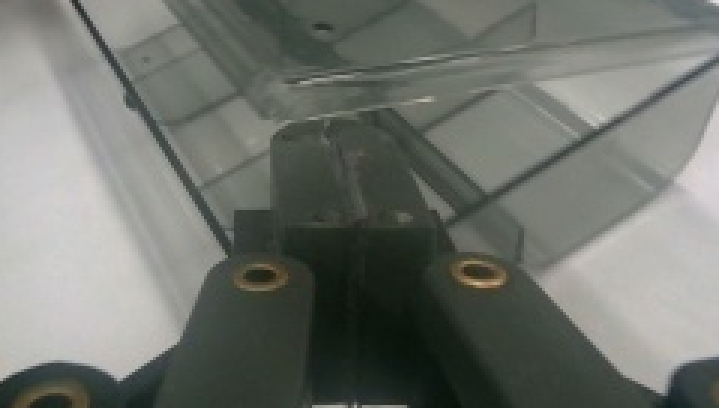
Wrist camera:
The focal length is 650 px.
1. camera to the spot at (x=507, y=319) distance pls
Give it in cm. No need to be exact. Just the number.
7
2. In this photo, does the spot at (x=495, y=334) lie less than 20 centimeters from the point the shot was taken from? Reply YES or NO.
YES
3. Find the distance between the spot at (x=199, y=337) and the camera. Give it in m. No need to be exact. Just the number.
0.06
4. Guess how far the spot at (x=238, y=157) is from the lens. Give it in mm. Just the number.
211
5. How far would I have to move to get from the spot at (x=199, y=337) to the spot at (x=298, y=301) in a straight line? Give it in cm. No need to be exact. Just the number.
1
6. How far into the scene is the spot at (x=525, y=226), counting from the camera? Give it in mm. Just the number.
149
